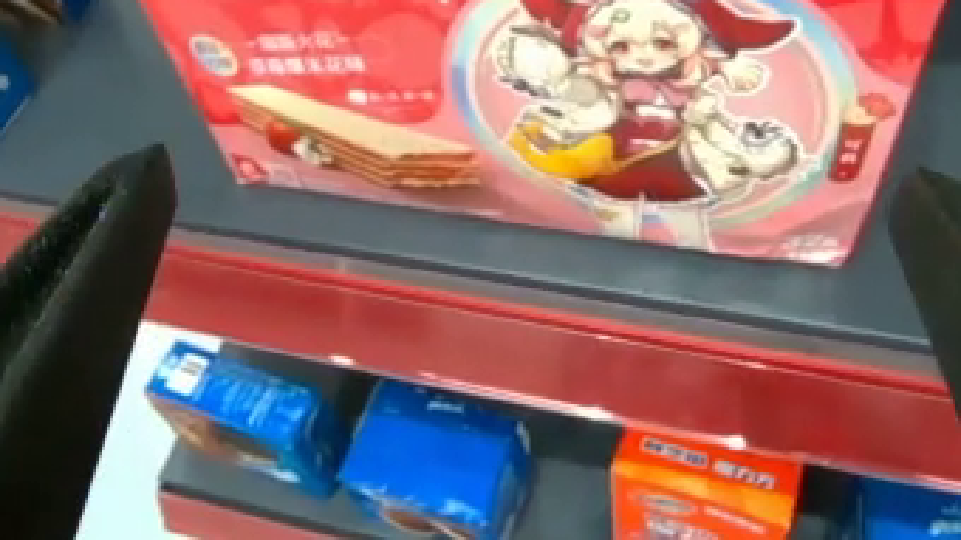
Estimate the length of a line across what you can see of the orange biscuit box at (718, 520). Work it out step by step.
Actual span: about 10.3 cm
Edge pixels: (611, 496), (787, 536)
Apparent span = sqrt((787 - 611)^2 + (536 - 496)^2) = 180 px
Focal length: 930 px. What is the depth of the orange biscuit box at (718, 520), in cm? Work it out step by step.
Distance from the camera = focal length * actual span / apparent span = 930 * 10.3 / 180 = 53.2 cm
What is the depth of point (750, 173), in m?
0.273
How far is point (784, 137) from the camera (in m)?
0.258
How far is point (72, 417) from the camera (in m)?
0.095
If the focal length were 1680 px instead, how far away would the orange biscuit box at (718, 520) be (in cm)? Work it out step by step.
Distance from the camera = focal length * actual span / apparent span = 1680 * 10.3 / 180 = 96.1 cm
